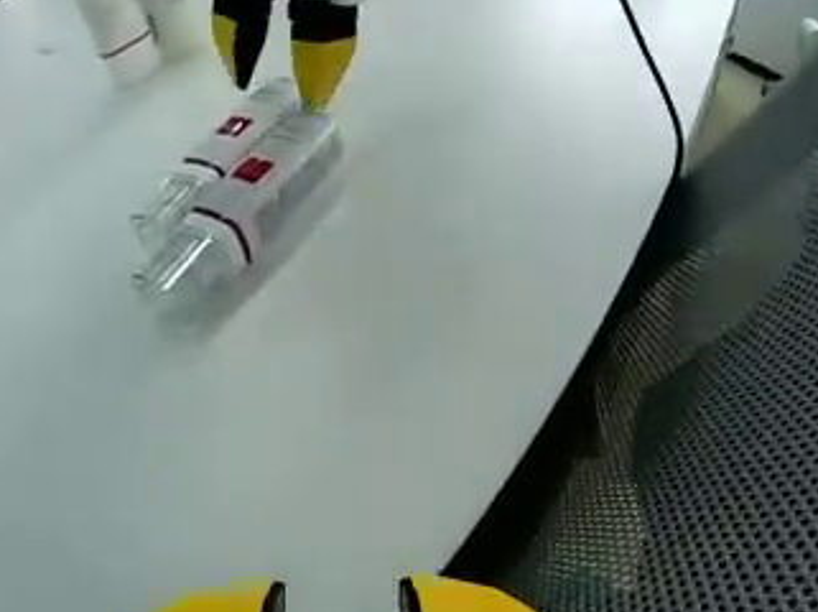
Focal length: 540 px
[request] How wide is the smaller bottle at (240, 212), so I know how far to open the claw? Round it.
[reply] It's about 4 cm across.
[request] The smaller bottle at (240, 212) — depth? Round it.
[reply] Close to 22 cm.
